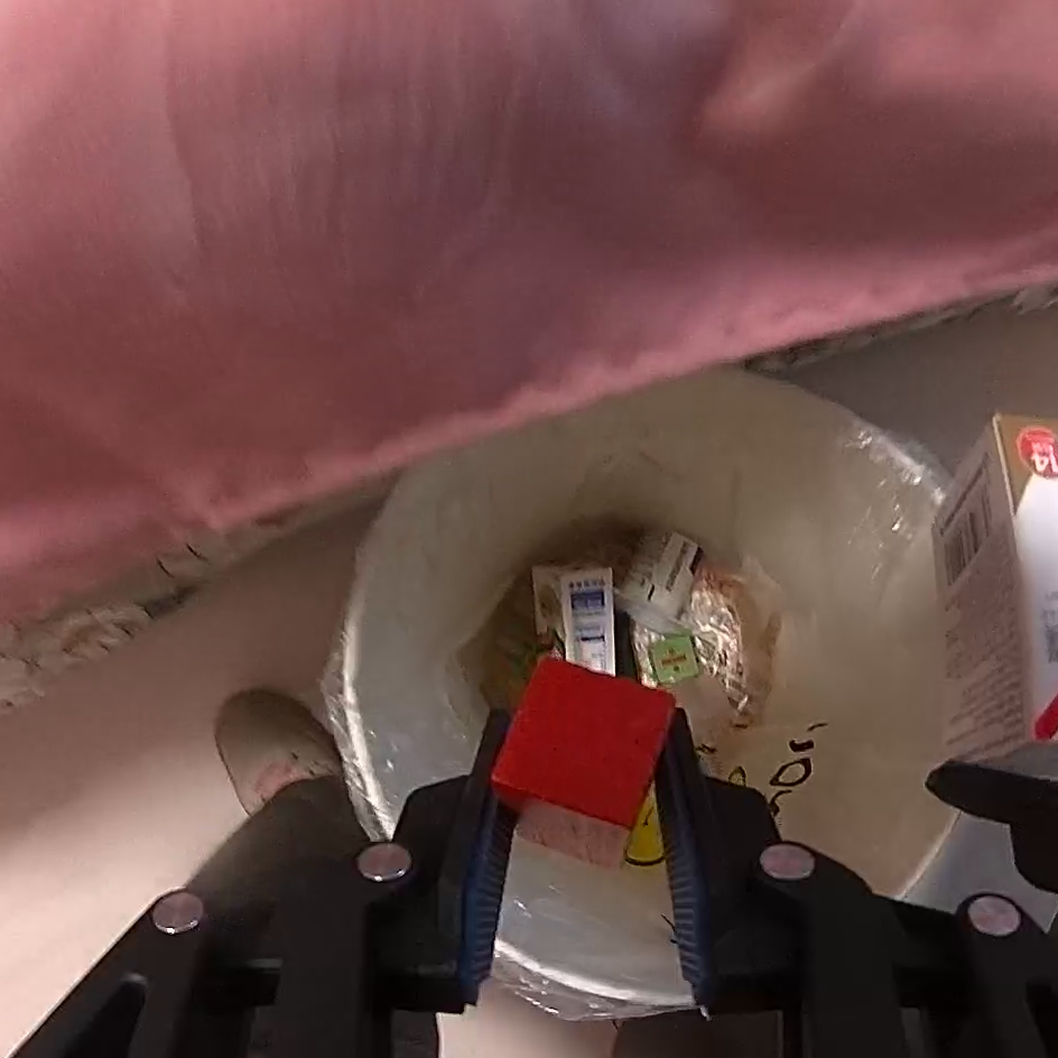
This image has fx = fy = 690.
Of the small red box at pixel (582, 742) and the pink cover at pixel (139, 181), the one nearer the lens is the pink cover.
